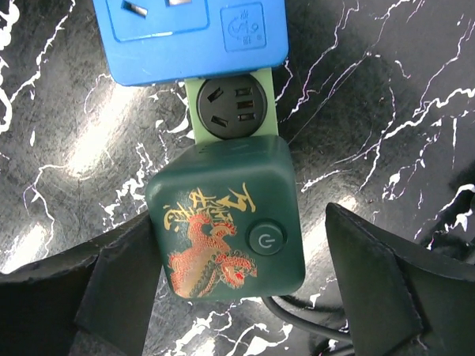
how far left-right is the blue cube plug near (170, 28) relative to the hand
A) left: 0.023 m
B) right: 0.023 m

A

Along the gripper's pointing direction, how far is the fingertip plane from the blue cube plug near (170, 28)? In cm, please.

1.3 cm.

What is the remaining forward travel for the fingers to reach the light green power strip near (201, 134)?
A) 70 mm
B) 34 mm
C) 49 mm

B

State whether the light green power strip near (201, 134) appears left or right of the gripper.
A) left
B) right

A

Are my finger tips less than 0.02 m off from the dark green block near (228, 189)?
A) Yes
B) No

B

